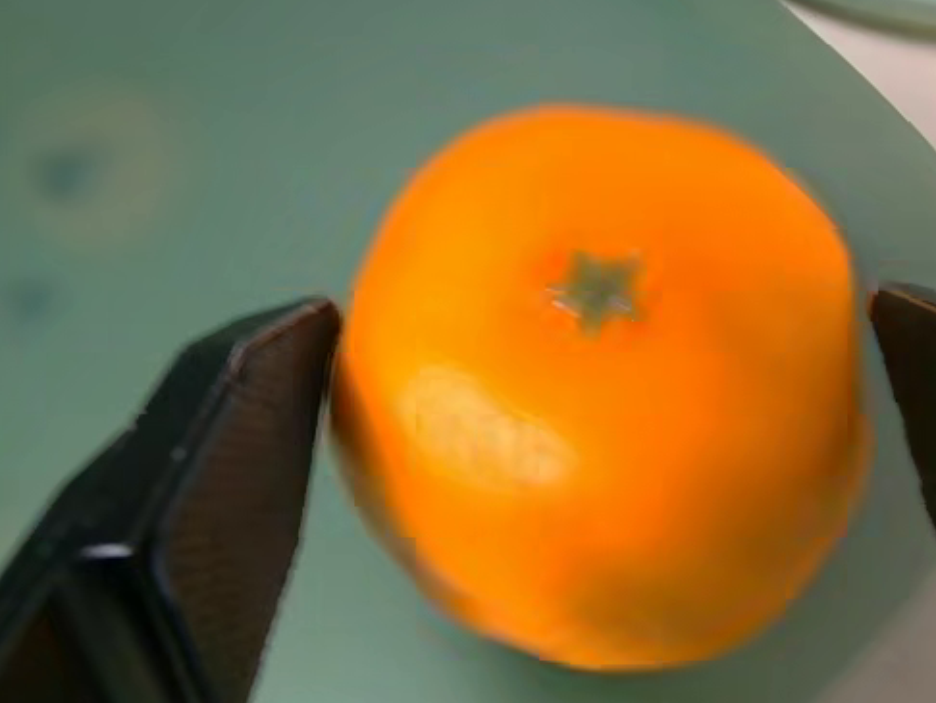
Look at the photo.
How far should the jaws open to grab the orange seen at (x=599, y=374)? I need it in cm. Roughly is fine. 6
the depth at the orange seen at (x=599, y=374)? I need it in cm. Roughly is fine. 8
